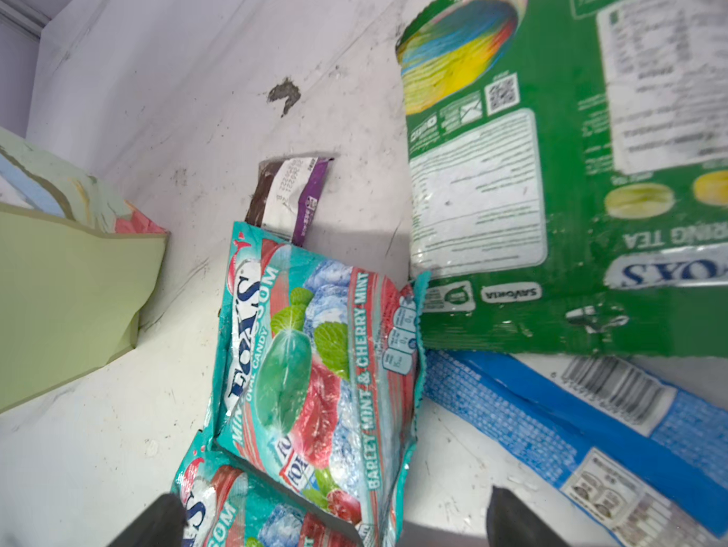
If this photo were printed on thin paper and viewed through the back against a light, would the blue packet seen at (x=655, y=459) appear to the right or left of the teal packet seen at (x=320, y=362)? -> Left
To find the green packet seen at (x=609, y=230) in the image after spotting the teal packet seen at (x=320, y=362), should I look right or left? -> Right
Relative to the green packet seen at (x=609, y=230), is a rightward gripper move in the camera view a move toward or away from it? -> Toward
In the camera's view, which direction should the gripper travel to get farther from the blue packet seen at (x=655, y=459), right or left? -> Left
